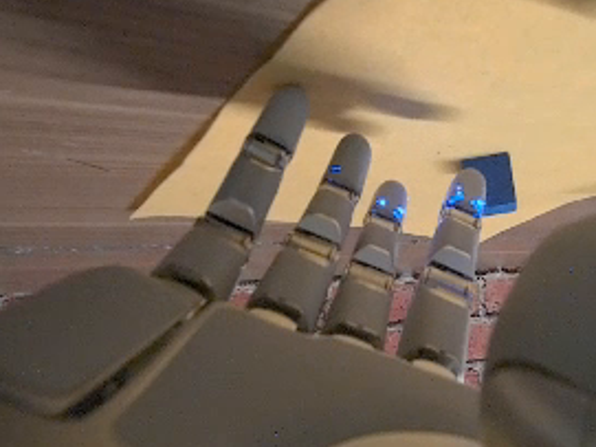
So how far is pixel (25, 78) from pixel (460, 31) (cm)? 14.1
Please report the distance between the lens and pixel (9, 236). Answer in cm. 38.4
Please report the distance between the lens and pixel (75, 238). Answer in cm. 40.3
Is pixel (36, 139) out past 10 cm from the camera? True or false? True.
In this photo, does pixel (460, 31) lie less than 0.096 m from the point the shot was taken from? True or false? False.
